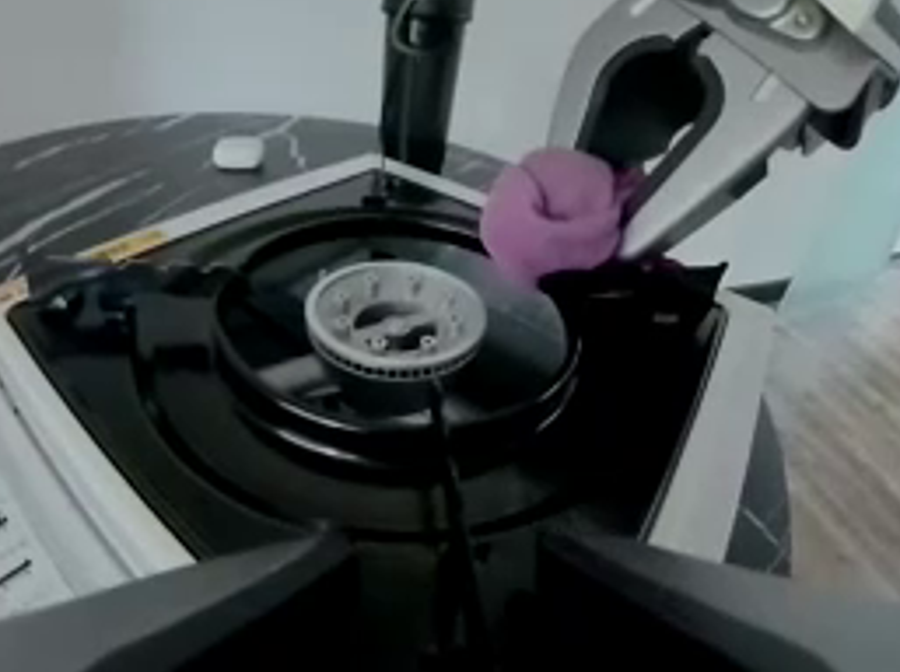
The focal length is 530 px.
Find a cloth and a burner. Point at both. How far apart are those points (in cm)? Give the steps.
Cloth: at (551, 215), depth ~ 19.0 cm
Burner: at (386, 320), depth ~ 20.2 cm
Difference across the image ~ 7.3 cm
Depth difference = 20.2 - 19.0 = 1.2 cm
Distance = sqrt(difference across the image**2 + depth difference**2) = sqrt(7.3**2 + 1.2**2) = 7.4 cm
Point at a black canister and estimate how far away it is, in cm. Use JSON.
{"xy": [432, 61], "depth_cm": 47.4}
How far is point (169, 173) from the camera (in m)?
0.484
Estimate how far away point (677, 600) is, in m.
0.070
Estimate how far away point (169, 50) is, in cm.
79.0
